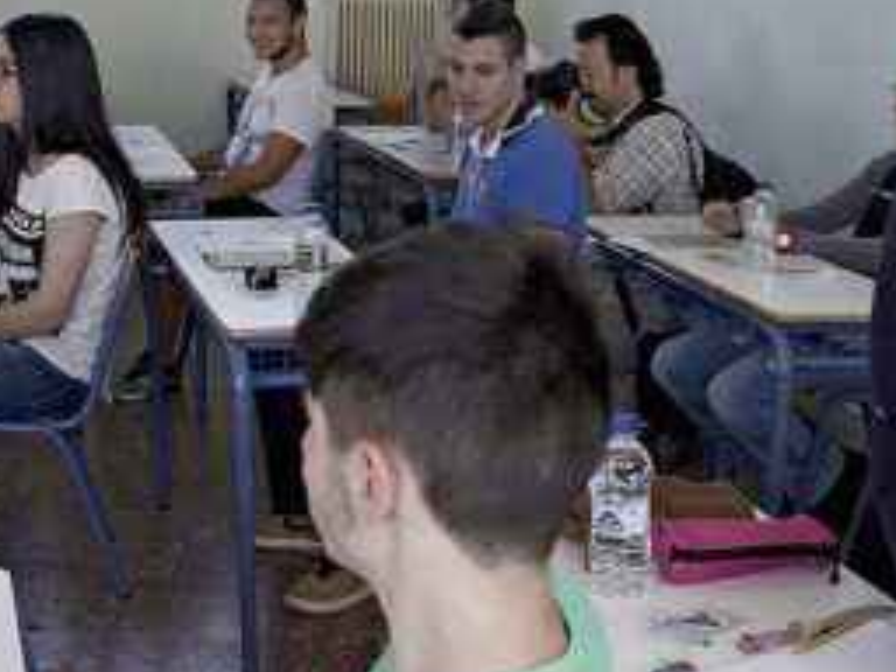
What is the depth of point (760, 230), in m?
4.211
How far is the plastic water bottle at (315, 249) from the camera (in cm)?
390.2
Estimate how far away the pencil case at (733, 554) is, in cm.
197.1
